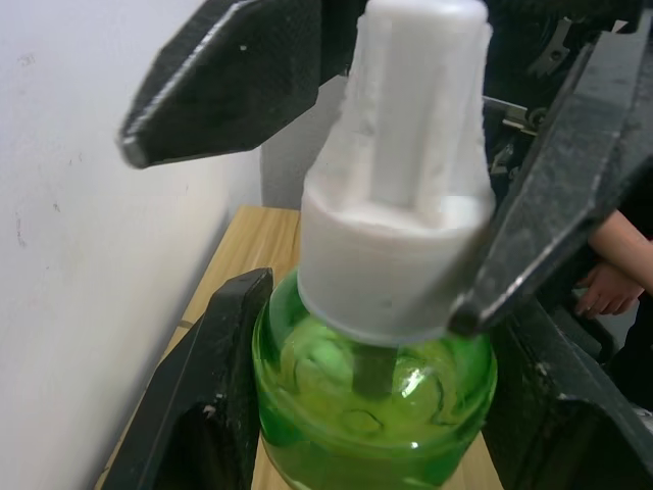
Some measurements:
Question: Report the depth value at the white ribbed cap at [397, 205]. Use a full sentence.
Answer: The camera depth at the white ribbed cap at [397, 205] is 5.2 cm.

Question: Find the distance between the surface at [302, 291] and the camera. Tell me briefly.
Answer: The surface at [302, 291] is at a depth of 6.4 cm.

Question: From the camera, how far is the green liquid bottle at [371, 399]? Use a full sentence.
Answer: Relative to the camera, the green liquid bottle at [371, 399] sits at a depth of 6.0 cm.

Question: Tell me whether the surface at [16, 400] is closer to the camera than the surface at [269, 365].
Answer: no

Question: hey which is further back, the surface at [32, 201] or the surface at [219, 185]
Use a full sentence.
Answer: Ranking the surface at [32, 201] and the surface at [219, 185] by depth, the farther comes out as the surface at [219, 185].

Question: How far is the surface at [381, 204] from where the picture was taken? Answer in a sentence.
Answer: The camera's distance to the surface at [381, 204] comes out to 5.3 cm.

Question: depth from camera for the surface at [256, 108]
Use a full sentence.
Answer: Seen from the camera, the surface at [256, 108] lies at a depth of 6.9 cm.

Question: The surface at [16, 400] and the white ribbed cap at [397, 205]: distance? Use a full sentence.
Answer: The surface at [16, 400] and the white ribbed cap at [397, 205] sit about 26.4 cm from each other.

